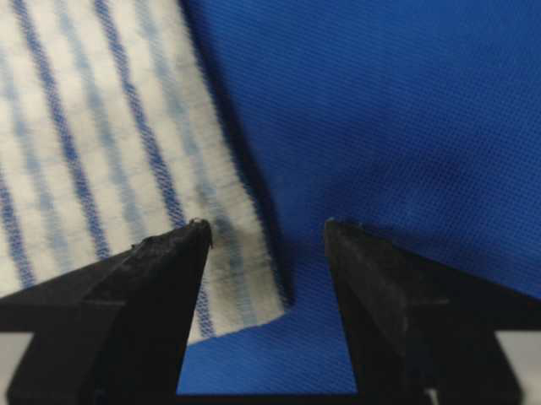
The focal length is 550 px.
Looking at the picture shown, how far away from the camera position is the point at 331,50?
0.163m

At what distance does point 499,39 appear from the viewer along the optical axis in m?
0.154

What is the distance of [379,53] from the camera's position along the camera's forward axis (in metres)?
0.160

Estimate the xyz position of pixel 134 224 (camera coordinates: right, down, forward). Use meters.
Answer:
(-0.040, 0.004, 0.166)

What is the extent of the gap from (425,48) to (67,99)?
0.108 meters

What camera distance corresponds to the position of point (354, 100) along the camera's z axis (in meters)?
0.163

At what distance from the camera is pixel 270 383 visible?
0.166m

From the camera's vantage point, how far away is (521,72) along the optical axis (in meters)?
0.153

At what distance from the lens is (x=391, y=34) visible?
6.27 inches

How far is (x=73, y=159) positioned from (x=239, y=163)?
0.051m

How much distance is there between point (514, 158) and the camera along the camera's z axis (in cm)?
15.4

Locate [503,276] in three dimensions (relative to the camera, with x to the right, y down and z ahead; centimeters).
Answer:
(6.7, 1.9, 15.6)

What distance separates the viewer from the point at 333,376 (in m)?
0.163

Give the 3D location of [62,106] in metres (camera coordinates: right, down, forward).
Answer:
(-0.063, -0.032, 0.169)

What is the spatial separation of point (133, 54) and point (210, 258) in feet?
0.217

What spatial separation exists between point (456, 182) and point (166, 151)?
0.085 meters

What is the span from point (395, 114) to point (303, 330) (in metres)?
0.070

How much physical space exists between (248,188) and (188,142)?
2.3 centimetres
